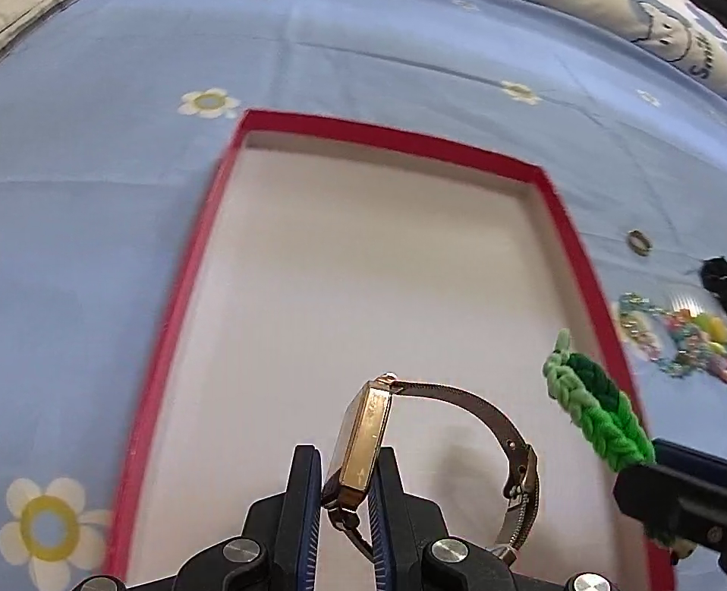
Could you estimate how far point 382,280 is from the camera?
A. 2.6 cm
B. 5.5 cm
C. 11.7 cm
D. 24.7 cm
D. 24.7 cm
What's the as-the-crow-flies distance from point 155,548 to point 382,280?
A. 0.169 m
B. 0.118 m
A. 0.169 m
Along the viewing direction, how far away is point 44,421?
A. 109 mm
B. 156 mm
B. 156 mm
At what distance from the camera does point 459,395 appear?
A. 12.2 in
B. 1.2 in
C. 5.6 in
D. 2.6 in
C. 5.6 in
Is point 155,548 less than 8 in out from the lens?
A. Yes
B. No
A. Yes
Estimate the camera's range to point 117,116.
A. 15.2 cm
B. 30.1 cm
B. 30.1 cm
